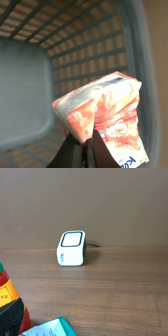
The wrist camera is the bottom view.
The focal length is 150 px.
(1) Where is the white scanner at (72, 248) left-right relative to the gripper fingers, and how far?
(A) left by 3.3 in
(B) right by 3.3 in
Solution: A
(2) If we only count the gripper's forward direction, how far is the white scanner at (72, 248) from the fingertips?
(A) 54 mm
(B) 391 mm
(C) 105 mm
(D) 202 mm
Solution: B
